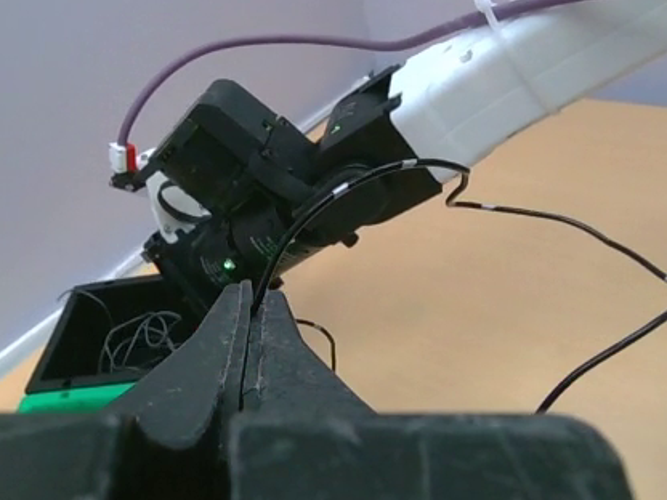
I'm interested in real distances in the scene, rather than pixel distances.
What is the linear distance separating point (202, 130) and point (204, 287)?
13.0 centimetres

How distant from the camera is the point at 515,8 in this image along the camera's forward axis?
301 millimetres

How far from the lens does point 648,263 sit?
1.777 ft

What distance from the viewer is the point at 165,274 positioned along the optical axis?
44.4 centimetres

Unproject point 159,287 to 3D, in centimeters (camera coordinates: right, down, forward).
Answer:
(-14.5, 3.1, 51.5)

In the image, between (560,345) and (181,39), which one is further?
(181,39)

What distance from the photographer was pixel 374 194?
0.346 m

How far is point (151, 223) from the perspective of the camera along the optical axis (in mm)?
717

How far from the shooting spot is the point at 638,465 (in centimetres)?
40.9

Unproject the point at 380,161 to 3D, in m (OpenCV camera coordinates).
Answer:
(0.025, -0.049, 0.345)

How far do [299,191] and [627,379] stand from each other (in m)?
0.279

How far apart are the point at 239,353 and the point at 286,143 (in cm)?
27.7

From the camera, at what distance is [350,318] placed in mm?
555

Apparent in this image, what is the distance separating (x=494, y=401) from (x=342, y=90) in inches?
23.77

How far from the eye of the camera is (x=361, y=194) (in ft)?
1.131

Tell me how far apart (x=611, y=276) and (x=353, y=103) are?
11.88 inches

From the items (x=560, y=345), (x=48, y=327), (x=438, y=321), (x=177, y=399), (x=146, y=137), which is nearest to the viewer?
(x=177, y=399)

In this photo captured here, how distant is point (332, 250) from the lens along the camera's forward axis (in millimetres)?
637

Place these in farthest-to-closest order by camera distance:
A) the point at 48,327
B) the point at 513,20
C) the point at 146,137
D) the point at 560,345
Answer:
the point at 146,137, the point at 48,327, the point at 560,345, the point at 513,20

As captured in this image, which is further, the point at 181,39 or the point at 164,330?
the point at 181,39

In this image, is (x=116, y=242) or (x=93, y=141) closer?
(x=93, y=141)

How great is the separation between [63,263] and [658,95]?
697 millimetres

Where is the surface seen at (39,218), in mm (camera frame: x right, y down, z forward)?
(-293, -31, 600)
